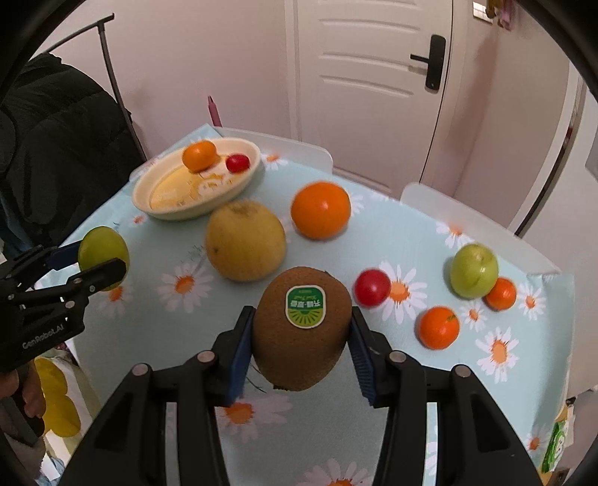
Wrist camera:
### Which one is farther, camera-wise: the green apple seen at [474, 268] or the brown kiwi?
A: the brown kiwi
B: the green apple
B

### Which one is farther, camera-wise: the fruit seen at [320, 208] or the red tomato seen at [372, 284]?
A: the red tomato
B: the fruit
B

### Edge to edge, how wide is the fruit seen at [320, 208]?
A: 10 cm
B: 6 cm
B

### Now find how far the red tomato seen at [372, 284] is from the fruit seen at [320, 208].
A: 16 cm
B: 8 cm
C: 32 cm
B

